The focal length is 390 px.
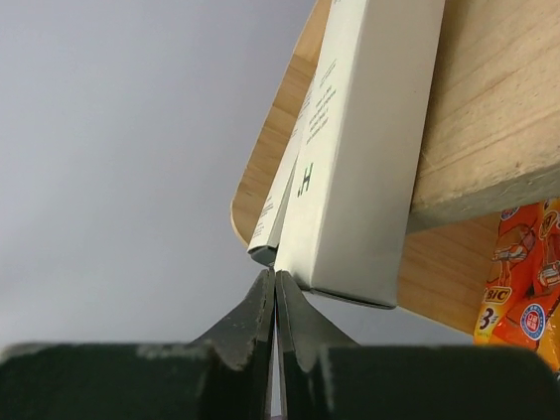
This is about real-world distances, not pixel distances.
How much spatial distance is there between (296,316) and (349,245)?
0.05 metres

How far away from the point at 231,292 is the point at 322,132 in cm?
49.3

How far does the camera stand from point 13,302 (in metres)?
0.61

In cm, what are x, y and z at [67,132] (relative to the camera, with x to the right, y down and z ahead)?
(-28.4, -10.3, 51.8)

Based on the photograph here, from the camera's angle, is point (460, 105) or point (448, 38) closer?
point (460, 105)

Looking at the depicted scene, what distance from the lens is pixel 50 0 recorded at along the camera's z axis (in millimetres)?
464

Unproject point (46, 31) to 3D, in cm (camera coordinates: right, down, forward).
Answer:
(-28.5, -21.7, 47.5)

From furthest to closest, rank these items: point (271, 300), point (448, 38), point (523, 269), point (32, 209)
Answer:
point (32, 209) → point (523, 269) → point (448, 38) → point (271, 300)

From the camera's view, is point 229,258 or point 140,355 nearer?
point 140,355

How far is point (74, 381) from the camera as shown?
3.1 cm

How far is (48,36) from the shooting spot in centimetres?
47.7

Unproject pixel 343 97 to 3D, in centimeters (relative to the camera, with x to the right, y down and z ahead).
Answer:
(2.3, -4.1, 14.4)

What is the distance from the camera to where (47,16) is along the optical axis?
469mm

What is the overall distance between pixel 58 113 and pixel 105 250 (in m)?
0.20

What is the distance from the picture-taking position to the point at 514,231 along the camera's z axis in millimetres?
340

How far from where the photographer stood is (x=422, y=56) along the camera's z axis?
0.495 ft

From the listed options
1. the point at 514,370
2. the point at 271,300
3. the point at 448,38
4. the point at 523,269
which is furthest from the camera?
the point at 523,269

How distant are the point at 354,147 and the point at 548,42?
0.201ft

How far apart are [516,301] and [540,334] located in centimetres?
4.6

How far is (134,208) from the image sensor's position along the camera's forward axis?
1.833ft

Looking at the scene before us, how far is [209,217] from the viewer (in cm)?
56.6

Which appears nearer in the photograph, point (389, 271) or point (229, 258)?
point (389, 271)

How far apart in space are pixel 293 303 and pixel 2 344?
2.446 feet
